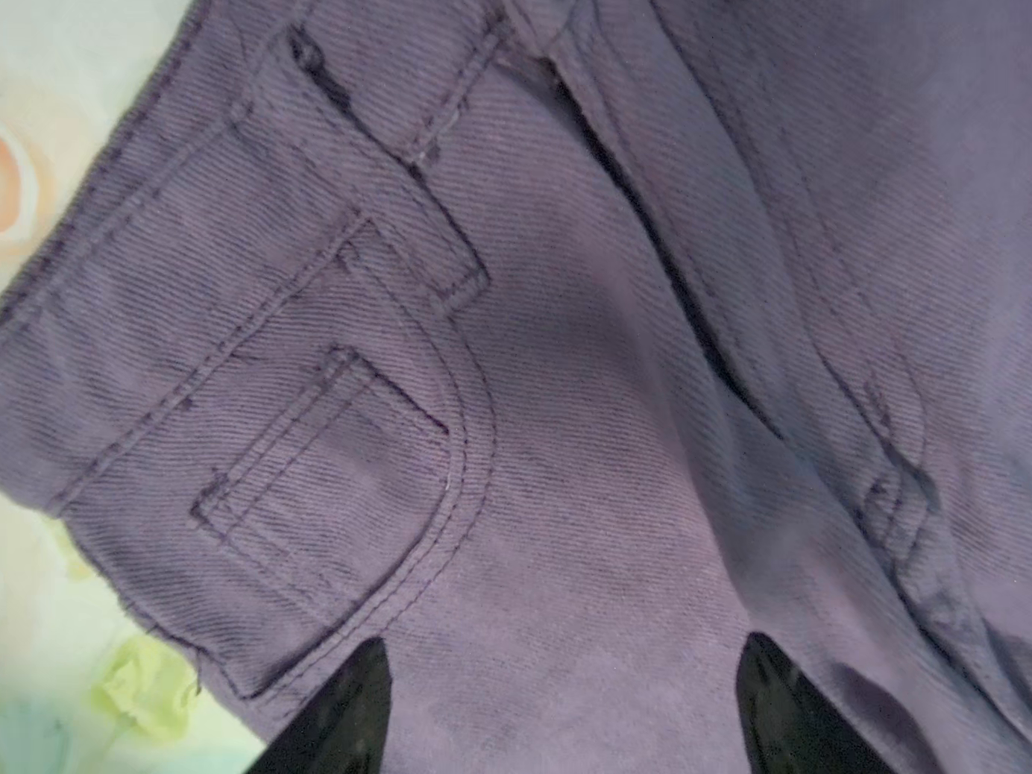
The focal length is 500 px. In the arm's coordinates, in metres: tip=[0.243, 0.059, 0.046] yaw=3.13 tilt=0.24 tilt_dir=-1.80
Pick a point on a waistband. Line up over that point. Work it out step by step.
Waistband: pixel (120, 250)
Where the gripper would land: (551, 542)
Gap right in the image ≈ -0.096 m
Gap up in the image ≈ 0.068 m
Image right, in the arm's axes = (cos(yaw), sin(yaw)) = (cos(3.13), sin(3.13)) = (-1.000, 0.012)
Image up, in the arm's axes = (-sin(yaw), cos(yaw)) = (-0.012, -1.000)
Move = gap right × image right + gap up × image up = -0.096 × (-1.000, 0.012) + 0.068 × (-0.012, -1.000) = (0.095, -0.069) m
Goal = tip + move = (0.243, 0.059) + (0.095, -0.069) = (0.338, -0.010) m
Length of the move = √(0.095² + (-0.069)²) = 0.117 m
Lined up already (within 0.02 m)? 0.117 ≥ 0.02, so no
